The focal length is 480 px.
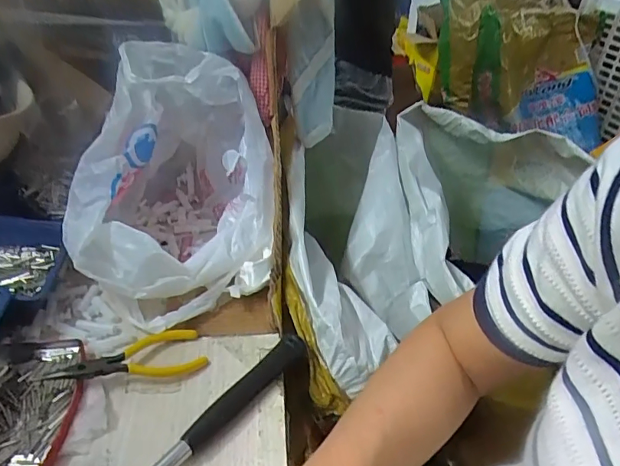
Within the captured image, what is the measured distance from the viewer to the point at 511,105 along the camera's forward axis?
5.398 ft

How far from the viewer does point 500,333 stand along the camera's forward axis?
30.3cm

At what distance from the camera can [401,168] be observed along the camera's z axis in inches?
24.61

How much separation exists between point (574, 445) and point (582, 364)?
39 mm

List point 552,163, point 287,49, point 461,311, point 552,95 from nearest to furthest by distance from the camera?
point 461,311
point 287,49
point 552,163
point 552,95

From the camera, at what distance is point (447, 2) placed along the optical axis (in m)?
1.69

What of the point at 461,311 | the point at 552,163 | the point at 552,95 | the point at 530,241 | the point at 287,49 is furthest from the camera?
the point at 552,95

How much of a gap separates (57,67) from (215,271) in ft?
1.08

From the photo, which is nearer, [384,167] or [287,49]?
[287,49]

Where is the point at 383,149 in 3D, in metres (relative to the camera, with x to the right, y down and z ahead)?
(0.101, -0.113, 0.651)

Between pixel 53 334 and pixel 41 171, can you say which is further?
pixel 41 171

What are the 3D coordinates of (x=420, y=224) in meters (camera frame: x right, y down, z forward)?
(0.134, -0.011, 0.579)

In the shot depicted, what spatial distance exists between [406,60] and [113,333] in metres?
1.88

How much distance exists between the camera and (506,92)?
1597 mm

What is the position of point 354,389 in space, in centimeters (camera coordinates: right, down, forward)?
(4.1, 14.2, 43.4)

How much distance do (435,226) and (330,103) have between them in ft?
0.62

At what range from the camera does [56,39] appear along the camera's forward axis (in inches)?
22.41

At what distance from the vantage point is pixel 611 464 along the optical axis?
21.2 cm

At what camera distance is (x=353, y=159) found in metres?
0.72

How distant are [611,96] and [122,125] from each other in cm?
180.4

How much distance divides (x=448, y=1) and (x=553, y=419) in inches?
68.91

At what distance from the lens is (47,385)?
0.38 m
